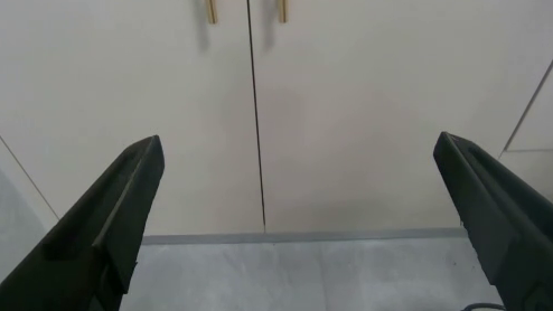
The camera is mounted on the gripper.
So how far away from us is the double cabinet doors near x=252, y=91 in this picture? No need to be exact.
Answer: About 50 centimetres.
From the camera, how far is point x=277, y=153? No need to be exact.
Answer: About 59 centimetres.
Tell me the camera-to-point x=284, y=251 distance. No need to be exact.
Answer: About 84 centimetres.
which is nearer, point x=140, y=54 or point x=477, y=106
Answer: Point x=140, y=54.
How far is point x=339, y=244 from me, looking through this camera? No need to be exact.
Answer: About 85 centimetres.
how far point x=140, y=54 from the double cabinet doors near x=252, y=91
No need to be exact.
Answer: About 15 centimetres.
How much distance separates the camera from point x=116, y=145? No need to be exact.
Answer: About 57 centimetres.
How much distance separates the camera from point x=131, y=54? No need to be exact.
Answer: About 46 centimetres.
